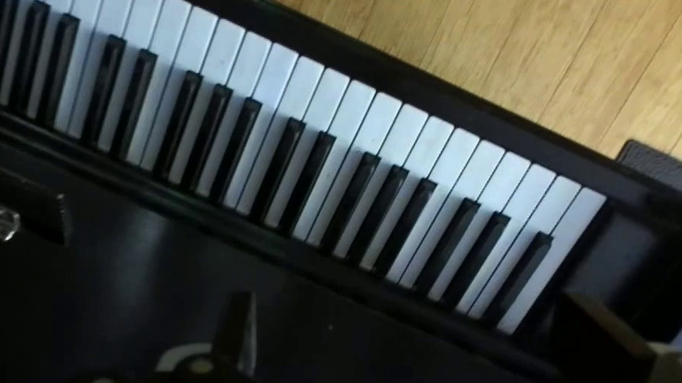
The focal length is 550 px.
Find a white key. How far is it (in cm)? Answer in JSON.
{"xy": [588, 201], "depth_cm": 45.6}
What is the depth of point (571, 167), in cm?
46.8
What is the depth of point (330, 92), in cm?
45.5
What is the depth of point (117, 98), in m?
0.478
